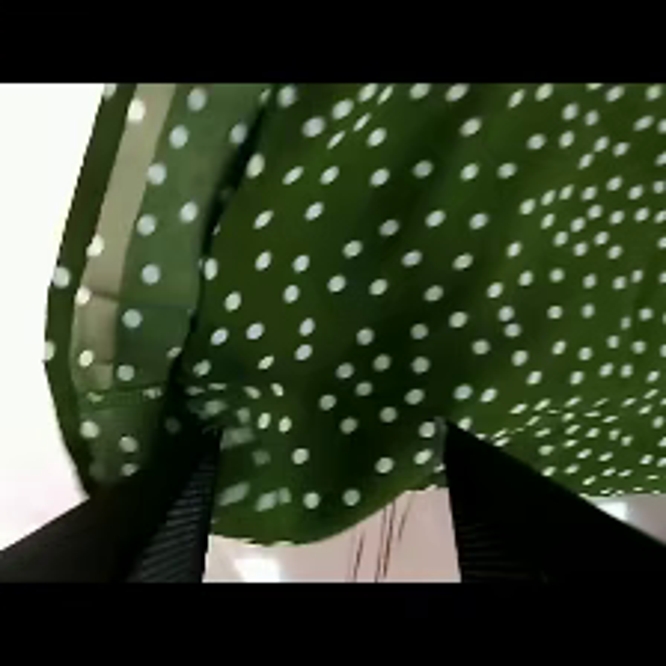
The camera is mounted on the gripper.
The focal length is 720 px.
The surface at (269, 566) is more remote from the camera than the surface at (25, 224) by 8.0 cm.
The range from the camera to the surface at (16, 379) is 19.3 cm.
The scene depth at the surface at (52, 200) is 18.1 cm.
In the real scene, the surface at (379, 545) and the surface at (16, 379) are separated by 15.8 cm, point to point.
The range from the camera to the surface at (379, 545) is 28.5 cm.
